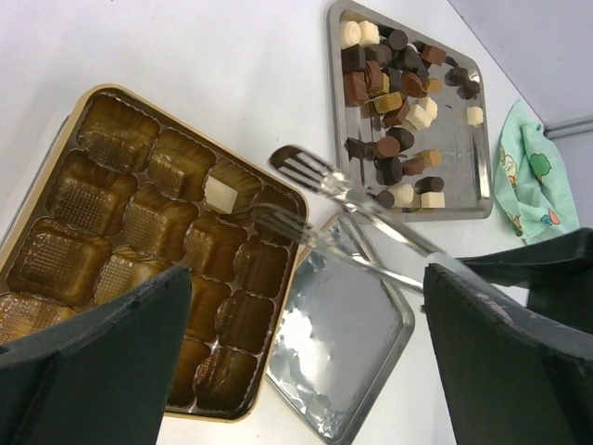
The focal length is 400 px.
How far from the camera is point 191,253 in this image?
313mm

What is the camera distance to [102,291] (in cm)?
27.2

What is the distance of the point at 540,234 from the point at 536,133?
0.667ft

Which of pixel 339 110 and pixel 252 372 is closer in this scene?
pixel 252 372

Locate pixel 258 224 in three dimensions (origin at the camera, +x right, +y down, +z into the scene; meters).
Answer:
(-0.030, 0.002, 0.324)

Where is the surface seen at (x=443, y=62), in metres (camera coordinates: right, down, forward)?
(0.223, -0.242, 0.597)

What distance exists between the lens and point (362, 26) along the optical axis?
46.1 centimetres

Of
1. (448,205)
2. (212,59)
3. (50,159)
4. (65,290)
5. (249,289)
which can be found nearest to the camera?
(50,159)

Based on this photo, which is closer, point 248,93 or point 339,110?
point 248,93

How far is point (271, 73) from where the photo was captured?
39.0cm

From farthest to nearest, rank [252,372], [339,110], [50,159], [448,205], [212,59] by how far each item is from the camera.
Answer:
[448,205]
[339,110]
[212,59]
[252,372]
[50,159]

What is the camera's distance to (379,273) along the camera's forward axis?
45.9cm

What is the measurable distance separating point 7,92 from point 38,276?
0.118m

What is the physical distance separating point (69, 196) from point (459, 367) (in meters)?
0.256

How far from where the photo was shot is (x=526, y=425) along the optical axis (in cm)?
7.7

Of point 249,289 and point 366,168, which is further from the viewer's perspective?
point 366,168

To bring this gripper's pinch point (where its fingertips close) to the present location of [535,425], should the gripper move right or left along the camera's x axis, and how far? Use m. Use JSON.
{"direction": "right", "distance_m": 0.042}

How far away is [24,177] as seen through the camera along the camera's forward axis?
259 mm

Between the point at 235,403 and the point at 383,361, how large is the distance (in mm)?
221

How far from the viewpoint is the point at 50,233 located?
0.256 m

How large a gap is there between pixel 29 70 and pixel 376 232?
1.164ft

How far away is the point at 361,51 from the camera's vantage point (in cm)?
44.0

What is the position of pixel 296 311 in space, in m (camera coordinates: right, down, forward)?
(0.000, 0.086, 0.385)

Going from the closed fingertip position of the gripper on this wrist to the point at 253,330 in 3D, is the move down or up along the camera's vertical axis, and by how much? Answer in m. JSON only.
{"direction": "down", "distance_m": 0.063}

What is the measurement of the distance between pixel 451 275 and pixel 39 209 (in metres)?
0.220

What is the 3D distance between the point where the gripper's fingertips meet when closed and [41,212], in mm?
172

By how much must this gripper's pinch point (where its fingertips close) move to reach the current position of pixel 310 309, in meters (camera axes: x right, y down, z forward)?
(0.011, 0.067, 0.248)
